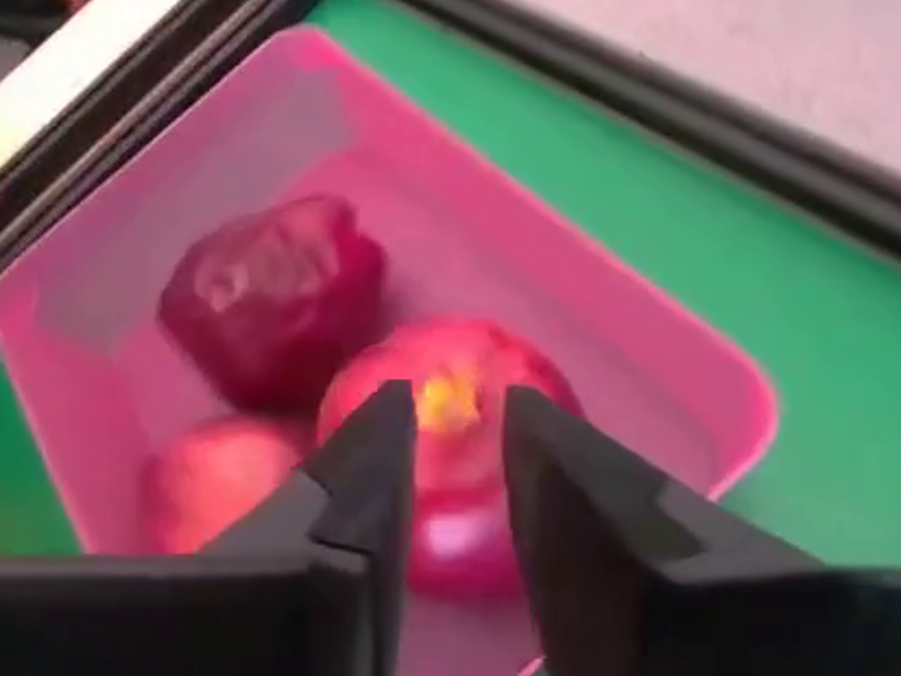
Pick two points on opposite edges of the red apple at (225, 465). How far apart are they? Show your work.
Real span ≈ 5.7 cm
Edge pixels: (146, 524), (279, 425)
Span in the image = √((279 − 146)² + (524 − 425)²) = 166 px
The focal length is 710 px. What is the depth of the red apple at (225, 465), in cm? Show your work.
Depth = focal length × real span ÷ span in the image = 710 × 5.7 ÷ 166 = 24.4 cm
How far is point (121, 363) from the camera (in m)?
0.344
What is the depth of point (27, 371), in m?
0.281
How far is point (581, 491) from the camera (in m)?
0.073
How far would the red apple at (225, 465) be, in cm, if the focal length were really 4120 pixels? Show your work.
Depth = focal length × real span ÷ span in the image = 4120 × 5.7 ÷ 166 = 141.5 cm
